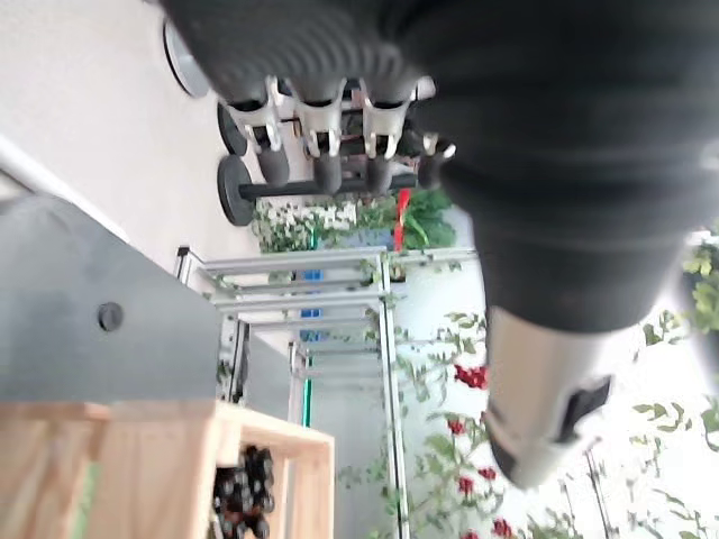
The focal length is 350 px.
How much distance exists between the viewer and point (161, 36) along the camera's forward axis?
4.232ft

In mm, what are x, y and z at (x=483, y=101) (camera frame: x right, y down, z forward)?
(18, -29, 55)

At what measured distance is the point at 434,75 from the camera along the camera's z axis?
0.060 meters

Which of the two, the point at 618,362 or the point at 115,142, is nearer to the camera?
the point at 618,362

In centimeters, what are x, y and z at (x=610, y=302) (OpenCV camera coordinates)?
(4.2, 0.2, 6.1)

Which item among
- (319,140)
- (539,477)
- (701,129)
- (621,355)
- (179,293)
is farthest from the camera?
(179,293)

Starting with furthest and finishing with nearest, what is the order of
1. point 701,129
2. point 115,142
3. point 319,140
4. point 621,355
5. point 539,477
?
1. point 115,142
2. point 319,140
3. point 539,477
4. point 621,355
5. point 701,129

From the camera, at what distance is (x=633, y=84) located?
44mm

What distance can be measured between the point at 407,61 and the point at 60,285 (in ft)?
1.003

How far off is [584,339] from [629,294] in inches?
0.44

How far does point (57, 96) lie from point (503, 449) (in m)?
1.215

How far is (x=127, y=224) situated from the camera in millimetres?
1062

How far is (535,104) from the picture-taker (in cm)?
5.0

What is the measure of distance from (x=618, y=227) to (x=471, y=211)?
0.076 ft

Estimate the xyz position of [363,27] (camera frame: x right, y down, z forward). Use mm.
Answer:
(-1, -48, 65)

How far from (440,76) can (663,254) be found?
0.151 feet

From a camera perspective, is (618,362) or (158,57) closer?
(618,362)

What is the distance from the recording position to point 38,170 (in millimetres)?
792

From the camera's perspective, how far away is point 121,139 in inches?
41.85

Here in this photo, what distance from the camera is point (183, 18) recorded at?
68 millimetres

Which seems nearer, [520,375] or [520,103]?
[520,103]

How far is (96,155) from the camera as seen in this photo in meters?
0.968

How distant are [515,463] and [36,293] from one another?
30.8 centimetres
